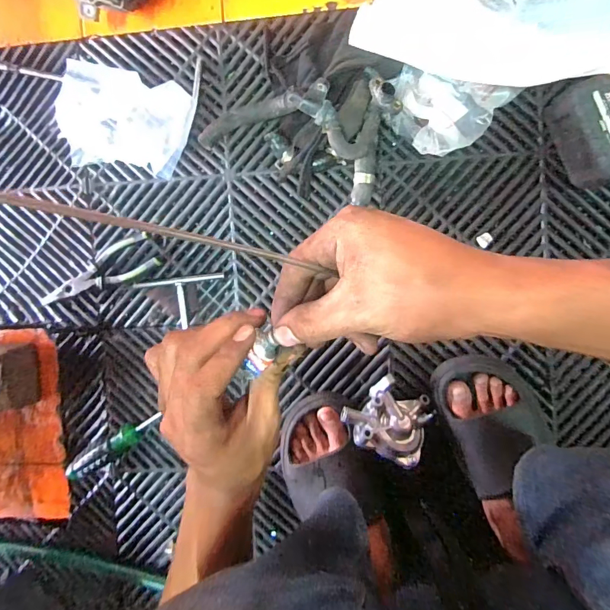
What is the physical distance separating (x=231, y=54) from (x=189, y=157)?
14.9 centimetres

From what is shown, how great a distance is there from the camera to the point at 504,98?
454 mm

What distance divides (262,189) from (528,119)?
35.4cm

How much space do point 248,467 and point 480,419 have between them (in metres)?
0.319

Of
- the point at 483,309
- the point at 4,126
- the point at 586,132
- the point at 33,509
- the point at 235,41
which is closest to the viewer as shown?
the point at 483,309

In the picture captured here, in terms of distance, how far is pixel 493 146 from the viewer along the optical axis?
18.97 inches

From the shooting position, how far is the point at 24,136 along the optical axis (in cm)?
57.6

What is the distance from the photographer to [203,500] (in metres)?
0.314

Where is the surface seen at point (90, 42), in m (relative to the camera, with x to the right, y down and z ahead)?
(-0.298, -0.367, 0.532)

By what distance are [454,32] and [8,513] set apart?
0.926 metres

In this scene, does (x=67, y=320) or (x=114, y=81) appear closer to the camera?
(x=114, y=81)

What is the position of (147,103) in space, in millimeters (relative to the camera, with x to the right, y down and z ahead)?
(-212, -274, 526)

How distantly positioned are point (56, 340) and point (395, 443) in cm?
49.0

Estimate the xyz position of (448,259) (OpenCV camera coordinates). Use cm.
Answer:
(7.1, -2.3, 19.6)

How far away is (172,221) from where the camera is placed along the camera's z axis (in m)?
0.565

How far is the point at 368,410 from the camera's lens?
1.721 ft

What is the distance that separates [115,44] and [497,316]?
2.010ft

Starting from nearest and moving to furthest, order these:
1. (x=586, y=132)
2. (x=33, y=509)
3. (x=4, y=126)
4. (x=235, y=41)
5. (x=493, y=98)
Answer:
(x=586, y=132), (x=493, y=98), (x=235, y=41), (x=4, y=126), (x=33, y=509)

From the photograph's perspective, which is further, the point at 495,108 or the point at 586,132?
the point at 495,108

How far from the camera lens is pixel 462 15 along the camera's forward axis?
1.501 feet

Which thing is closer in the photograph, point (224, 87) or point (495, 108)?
point (495, 108)

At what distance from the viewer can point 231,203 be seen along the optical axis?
1.780 feet

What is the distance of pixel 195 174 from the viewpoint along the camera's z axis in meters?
0.546
